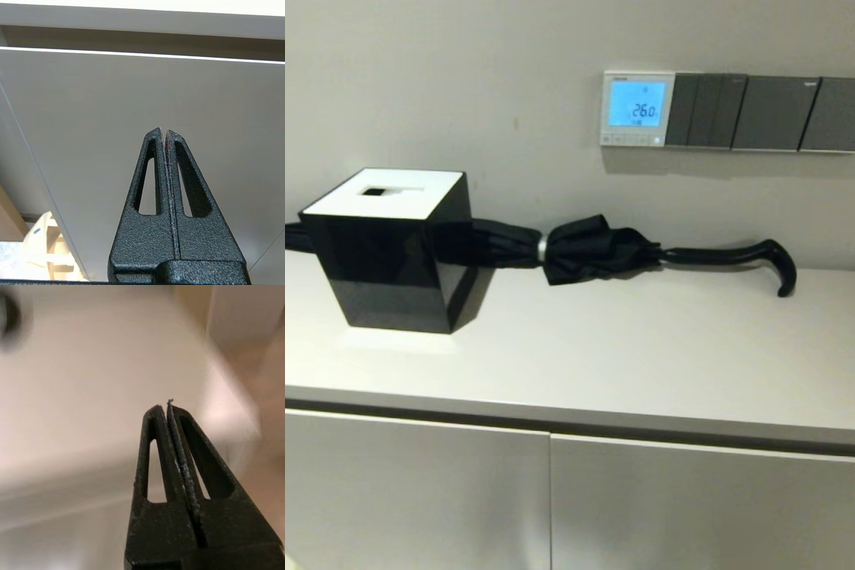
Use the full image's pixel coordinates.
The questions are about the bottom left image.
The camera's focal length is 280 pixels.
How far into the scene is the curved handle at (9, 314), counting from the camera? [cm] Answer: Maybe 40.2 cm.
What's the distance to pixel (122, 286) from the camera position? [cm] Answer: Roughly 45.0 cm from the viewpoint.
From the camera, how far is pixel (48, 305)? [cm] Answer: Its depth is about 43.9 cm.
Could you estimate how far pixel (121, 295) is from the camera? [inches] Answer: Approximately 17.8 in.
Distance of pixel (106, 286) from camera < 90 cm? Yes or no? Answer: Yes.
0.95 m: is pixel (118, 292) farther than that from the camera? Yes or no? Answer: No.
